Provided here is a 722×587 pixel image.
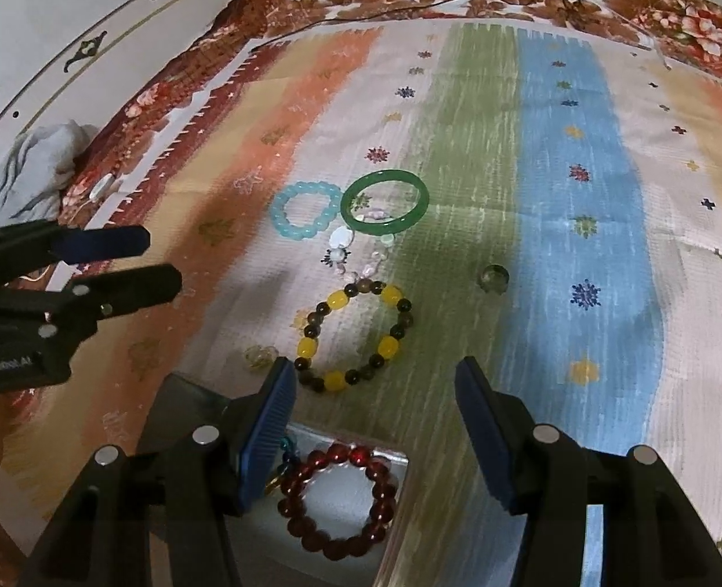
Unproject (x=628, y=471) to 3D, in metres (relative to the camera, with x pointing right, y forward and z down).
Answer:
(0.061, 0.057, 0.042)

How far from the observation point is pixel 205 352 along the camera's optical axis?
257 mm

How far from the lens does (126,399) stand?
0.245 meters

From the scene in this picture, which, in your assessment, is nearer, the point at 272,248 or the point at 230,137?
the point at 272,248

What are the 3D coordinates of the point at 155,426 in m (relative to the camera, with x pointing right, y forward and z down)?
(-0.113, 0.163, 0.073)

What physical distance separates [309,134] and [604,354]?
1.157ft

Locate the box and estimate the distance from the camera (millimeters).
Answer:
(378, 560), 163 millimeters

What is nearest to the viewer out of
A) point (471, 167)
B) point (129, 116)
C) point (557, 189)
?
point (557, 189)

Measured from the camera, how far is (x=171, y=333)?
27.1 centimetres

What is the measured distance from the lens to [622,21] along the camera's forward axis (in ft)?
1.273

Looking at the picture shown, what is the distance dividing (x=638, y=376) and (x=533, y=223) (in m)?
0.140

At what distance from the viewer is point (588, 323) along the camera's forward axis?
20.2 centimetres

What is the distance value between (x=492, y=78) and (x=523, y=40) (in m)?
0.146

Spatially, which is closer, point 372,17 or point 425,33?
point 425,33

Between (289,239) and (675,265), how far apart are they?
321 mm

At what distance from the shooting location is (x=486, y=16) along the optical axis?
0.446 m

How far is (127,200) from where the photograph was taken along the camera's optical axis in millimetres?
405

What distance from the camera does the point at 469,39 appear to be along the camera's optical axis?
16.22 inches
